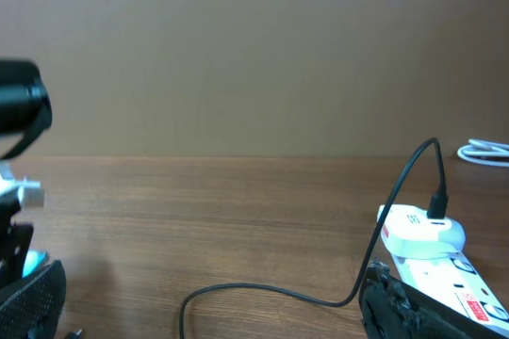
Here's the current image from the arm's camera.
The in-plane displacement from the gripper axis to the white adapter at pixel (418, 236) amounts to 0.202 meters right and 0.115 meters down.
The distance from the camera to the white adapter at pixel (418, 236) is 0.300 meters.
